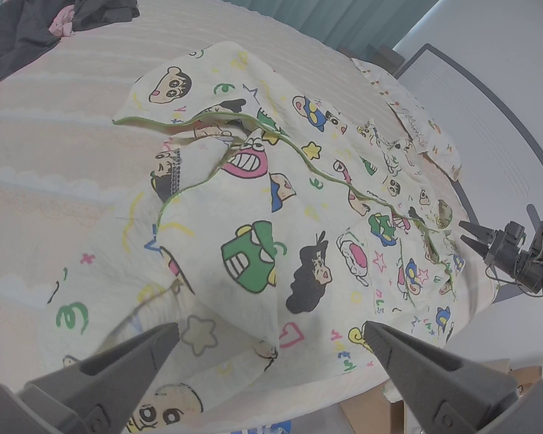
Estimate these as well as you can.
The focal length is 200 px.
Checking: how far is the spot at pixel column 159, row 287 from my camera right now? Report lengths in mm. Roughly 103 mm.
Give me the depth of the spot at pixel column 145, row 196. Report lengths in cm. Around 12.4 cm.
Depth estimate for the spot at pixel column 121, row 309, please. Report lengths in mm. It's 88 mm away.
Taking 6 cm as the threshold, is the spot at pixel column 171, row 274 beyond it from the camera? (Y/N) Y
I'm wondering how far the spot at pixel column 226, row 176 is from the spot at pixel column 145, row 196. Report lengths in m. approx 0.062 m
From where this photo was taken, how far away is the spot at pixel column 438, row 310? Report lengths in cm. I'd estimate 20.1 cm.
